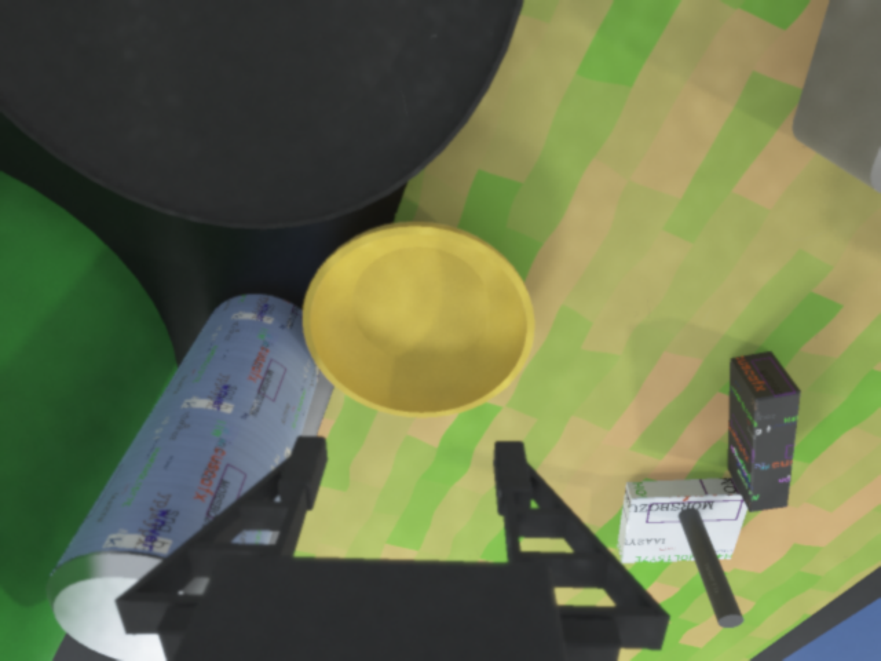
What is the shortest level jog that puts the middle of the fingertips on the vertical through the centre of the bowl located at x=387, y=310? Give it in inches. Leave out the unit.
0.5
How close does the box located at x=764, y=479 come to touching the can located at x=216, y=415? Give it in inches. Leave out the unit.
7.2
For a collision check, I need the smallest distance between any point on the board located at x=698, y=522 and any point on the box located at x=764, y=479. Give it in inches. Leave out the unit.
0.3
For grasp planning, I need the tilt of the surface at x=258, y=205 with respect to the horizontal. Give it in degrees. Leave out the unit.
32
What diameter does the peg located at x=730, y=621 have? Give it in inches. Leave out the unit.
0.4
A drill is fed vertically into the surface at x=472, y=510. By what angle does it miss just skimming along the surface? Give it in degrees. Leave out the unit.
90
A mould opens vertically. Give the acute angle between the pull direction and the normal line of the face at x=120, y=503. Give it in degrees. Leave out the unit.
90
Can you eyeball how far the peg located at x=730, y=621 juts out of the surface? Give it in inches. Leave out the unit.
2.3
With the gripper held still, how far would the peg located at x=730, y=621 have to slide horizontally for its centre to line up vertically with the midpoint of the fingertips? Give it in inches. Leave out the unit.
7.8
